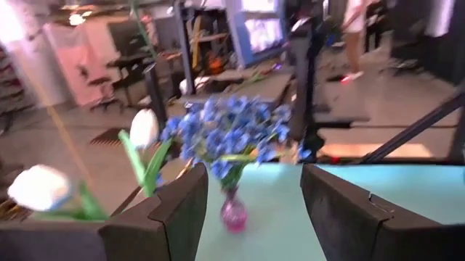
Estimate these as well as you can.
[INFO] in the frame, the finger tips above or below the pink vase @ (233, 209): Above.
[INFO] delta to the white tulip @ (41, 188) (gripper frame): Left by 0.19 m; down by 0.07 m; forward by 0.09 m.
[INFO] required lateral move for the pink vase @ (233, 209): Left.
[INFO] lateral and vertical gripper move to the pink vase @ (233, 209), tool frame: Left by 0.01 m; down by 0.27 m.
